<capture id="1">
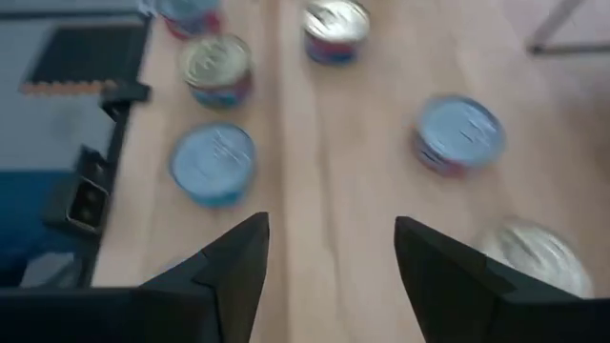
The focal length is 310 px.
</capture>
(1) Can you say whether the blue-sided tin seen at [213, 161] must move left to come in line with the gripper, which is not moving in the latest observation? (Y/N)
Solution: N
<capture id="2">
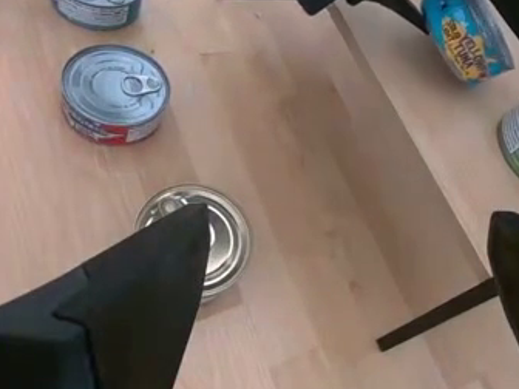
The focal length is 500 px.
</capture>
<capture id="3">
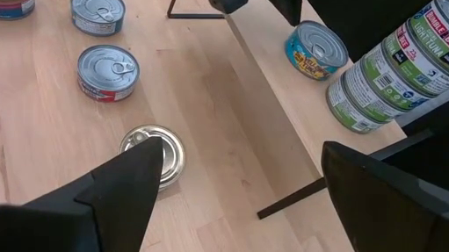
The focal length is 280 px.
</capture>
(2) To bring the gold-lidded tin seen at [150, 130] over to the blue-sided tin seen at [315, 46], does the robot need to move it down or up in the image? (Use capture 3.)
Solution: up
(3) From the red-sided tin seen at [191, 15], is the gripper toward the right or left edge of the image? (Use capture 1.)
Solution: right
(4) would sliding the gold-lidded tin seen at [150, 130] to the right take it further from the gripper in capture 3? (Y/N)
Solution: N
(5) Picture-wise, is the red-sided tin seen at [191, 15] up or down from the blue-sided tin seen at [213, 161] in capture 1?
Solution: up
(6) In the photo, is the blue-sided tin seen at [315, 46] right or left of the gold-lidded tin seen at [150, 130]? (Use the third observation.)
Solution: right
